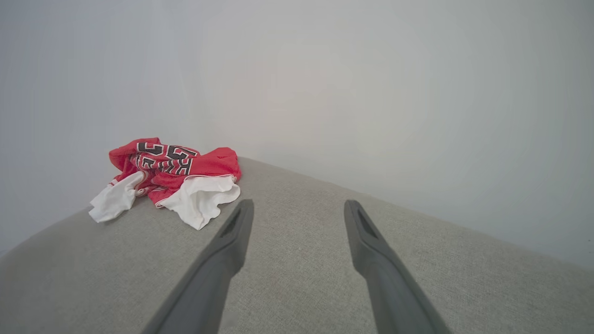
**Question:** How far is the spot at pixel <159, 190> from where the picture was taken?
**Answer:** 44.0 centimetres

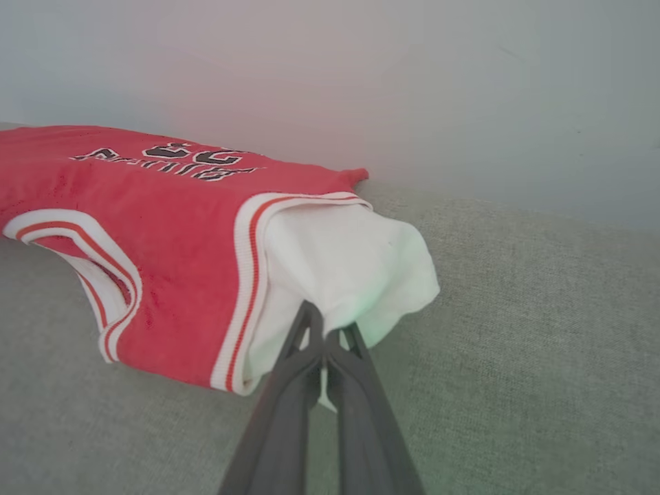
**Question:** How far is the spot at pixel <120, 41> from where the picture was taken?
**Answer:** 34.6 centimetres

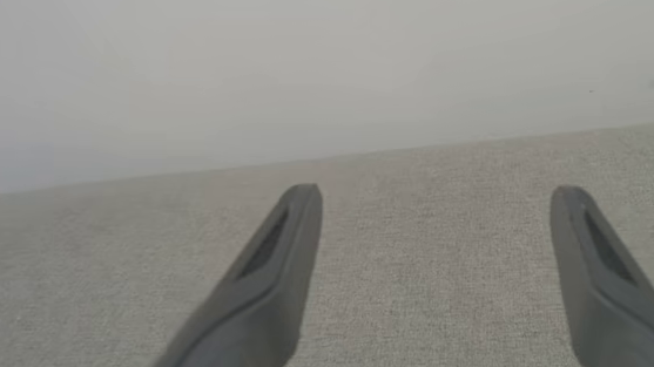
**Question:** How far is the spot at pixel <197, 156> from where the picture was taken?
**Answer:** 71.2 centimetres

